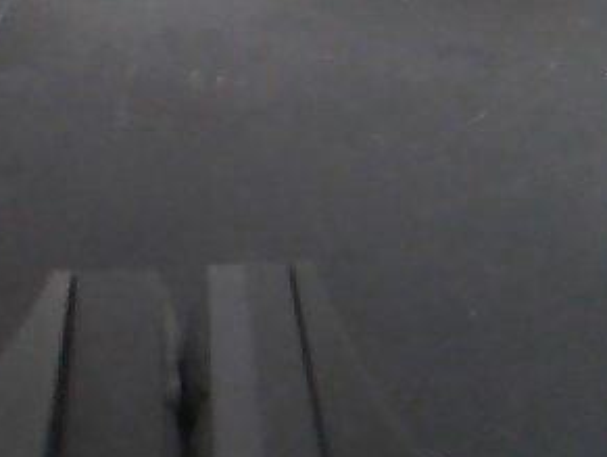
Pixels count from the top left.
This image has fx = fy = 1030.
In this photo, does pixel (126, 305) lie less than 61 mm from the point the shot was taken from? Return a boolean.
False

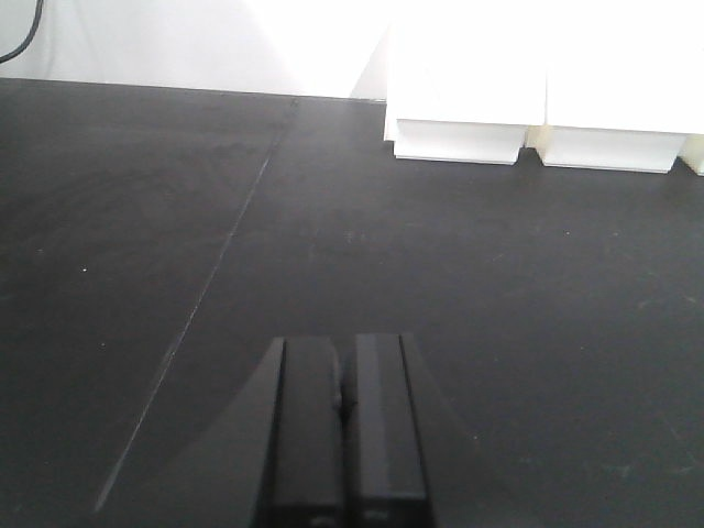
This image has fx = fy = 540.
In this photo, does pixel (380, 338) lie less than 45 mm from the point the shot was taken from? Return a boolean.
False

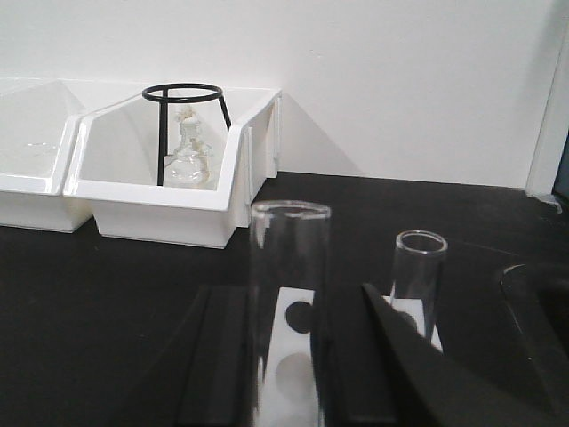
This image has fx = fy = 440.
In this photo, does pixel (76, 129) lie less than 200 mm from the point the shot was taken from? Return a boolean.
False

